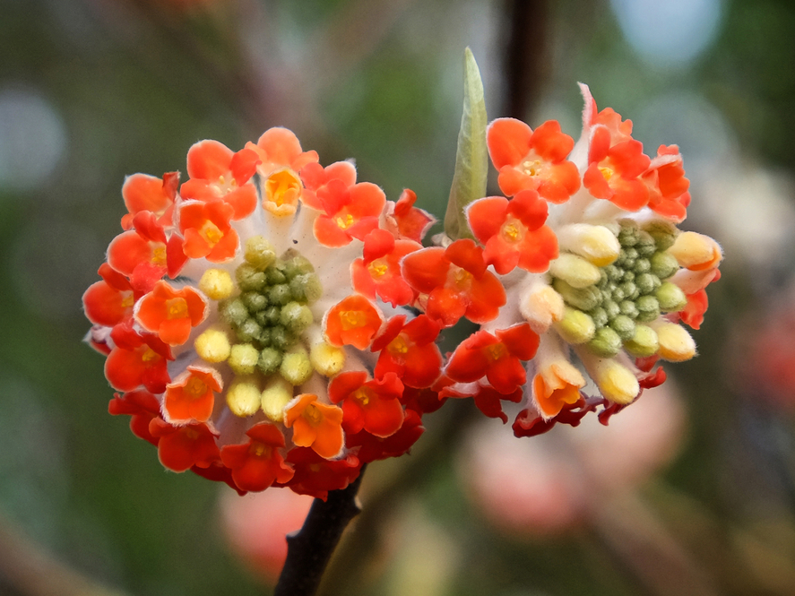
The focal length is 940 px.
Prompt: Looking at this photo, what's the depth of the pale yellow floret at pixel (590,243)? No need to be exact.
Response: 5 inches

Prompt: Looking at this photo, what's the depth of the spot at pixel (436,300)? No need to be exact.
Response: 5 inches

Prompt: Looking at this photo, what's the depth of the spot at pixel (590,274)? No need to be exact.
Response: 5 inches

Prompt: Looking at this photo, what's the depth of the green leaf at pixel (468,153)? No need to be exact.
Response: 5 inches

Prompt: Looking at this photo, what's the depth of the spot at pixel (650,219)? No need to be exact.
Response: 5 inches

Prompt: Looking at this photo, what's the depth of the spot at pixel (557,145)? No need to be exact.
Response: 5 inches

